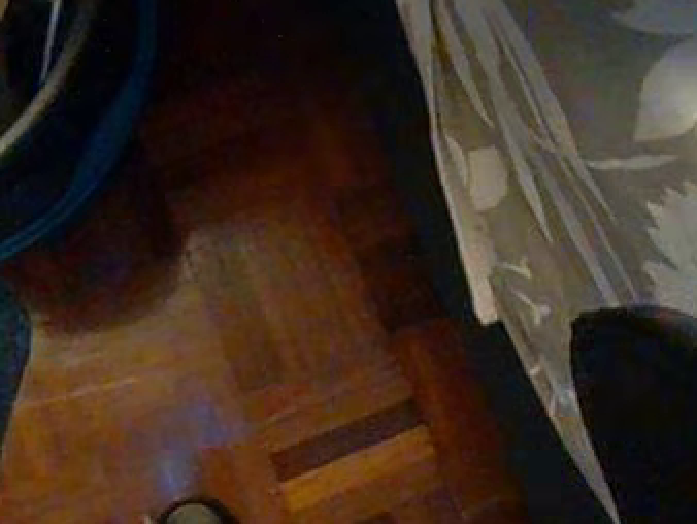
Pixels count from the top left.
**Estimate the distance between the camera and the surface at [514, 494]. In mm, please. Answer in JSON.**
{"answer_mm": 669}

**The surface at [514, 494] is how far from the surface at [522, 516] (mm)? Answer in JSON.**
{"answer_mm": 19}

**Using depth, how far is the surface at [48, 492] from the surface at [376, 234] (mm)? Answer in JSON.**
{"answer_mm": 328}

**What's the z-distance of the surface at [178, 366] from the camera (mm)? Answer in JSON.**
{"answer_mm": 643}

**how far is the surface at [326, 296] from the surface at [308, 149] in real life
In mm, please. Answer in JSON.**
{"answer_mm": 119}

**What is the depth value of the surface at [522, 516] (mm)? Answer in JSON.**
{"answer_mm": 668}

